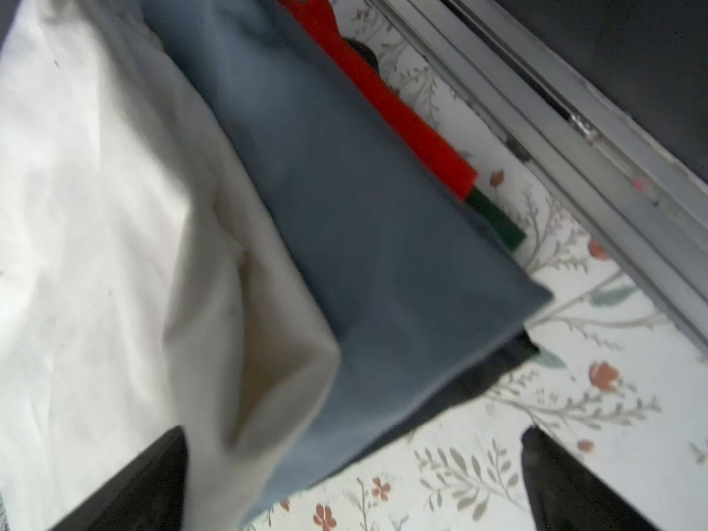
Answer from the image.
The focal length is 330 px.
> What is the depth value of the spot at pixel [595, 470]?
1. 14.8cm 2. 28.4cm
1
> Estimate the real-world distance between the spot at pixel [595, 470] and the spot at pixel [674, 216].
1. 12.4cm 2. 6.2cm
1
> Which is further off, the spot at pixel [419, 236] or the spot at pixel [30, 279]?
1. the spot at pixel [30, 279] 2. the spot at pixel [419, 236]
1
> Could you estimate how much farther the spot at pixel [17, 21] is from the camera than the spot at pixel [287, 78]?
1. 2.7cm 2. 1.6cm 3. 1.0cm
1
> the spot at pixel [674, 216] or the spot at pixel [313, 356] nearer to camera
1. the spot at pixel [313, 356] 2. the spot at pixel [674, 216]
1
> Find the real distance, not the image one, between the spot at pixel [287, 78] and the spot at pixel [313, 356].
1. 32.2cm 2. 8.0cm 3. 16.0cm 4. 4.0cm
2
